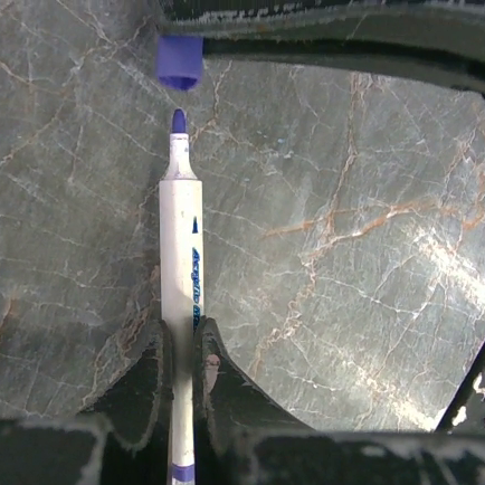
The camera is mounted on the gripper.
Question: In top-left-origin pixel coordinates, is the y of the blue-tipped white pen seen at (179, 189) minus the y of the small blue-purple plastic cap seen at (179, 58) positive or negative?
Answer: positive

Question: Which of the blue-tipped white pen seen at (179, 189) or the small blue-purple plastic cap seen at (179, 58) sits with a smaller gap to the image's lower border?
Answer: the blue-tipped white pen

